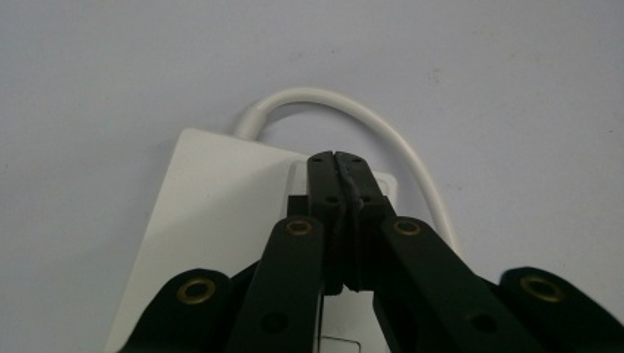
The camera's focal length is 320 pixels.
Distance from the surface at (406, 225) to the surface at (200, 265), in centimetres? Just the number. 6.6
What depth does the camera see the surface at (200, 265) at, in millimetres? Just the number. 102
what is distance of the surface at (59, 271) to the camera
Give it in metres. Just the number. 0.116
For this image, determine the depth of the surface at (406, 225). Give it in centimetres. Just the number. 7.6
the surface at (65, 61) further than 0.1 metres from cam Yes
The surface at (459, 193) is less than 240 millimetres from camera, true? Yes
